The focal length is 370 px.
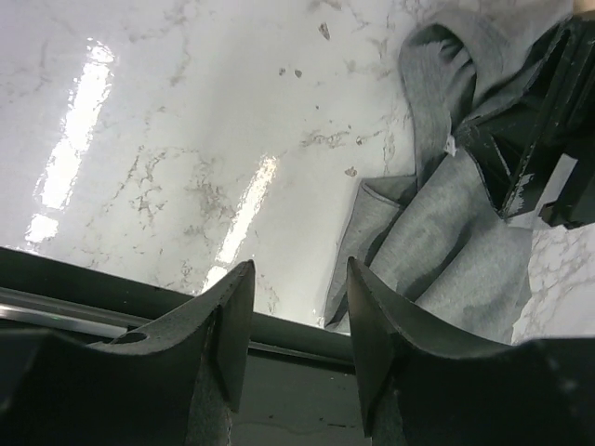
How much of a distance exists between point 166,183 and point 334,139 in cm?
12.7

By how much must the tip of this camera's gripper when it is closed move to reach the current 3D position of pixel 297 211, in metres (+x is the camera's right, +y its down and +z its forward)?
(-0.003, -0.029, 0.140)

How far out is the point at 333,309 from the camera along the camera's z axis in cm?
32.9

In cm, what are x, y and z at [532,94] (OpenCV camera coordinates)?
(10.6, -6.0, 16.7)

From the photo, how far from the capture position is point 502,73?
27.5 centimetres

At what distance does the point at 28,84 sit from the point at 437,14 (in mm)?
276

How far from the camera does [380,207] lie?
294 mm

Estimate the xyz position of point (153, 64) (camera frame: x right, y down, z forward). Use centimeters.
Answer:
(-9.1, -9.8, 22.2)

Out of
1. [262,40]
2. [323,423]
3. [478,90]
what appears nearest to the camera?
[262,40]

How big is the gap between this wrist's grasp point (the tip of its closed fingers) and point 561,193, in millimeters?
132

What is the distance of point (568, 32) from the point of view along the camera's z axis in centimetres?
13.9

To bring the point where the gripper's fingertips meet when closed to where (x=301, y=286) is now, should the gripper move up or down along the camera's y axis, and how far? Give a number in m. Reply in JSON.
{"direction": "down", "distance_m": 0.035}

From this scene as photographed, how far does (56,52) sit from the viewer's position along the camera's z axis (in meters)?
0.203

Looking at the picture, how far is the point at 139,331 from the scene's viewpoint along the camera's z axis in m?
0.080

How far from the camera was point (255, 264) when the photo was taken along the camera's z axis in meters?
0.292

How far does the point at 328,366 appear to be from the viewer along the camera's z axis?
0.357m

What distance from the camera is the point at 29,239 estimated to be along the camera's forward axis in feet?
0.754

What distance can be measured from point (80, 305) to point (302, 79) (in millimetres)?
224

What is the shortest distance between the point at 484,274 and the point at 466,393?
293mm

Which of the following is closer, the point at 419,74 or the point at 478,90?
the point at 419,74

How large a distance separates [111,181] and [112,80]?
63 millimetres

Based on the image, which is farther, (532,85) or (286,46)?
(286,46)

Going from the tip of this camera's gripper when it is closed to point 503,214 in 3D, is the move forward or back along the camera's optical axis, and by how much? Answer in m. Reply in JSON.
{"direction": "forward", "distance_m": 0.047}

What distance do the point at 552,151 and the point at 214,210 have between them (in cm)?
20.7

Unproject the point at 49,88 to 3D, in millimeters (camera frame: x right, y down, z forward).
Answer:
(-146, -78, 208)

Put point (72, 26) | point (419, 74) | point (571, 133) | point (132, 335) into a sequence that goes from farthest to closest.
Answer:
point (419, 74)
point (72, 26)
point (571, 133)
point (132, 335)
